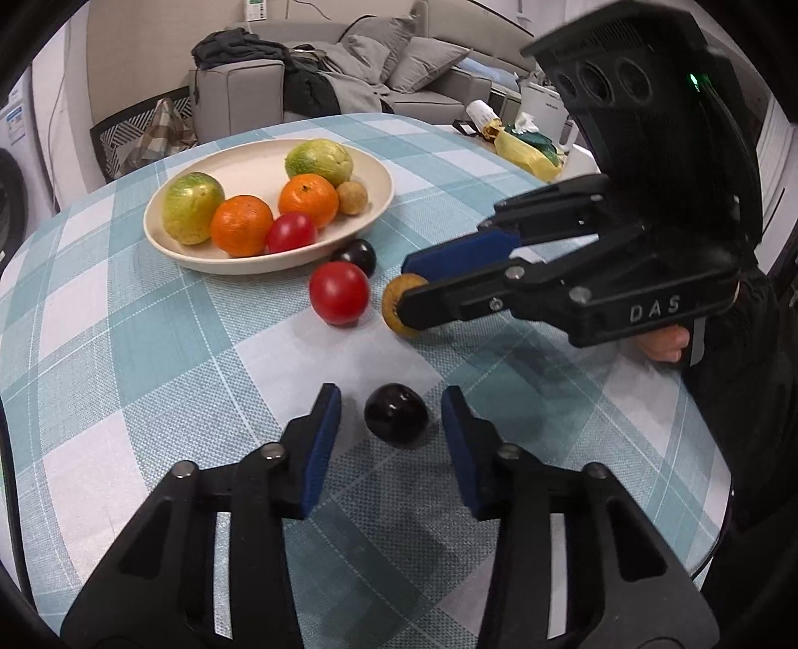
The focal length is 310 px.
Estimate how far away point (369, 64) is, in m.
0.97
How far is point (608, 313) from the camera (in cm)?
7.4
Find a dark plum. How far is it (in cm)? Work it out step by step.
Location: (355, 253)
Opposite edges: (342, 247), (376, 263)
Apparent size = sqrt((376 - 342)^2 + (263 - 247)^2) = 38 px
Real size ≈ 2.1 cm
Distance = focal length * real size / apparent size = 310 * 2.1 / 38 = 17.1 cm
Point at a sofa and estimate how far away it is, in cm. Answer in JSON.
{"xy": [280, 95], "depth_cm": 71.3}
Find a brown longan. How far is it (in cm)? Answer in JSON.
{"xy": [397, 312], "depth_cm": 12.9}
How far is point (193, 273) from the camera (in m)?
0.17
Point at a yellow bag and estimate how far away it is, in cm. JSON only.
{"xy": [524, 145], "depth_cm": 55.7}
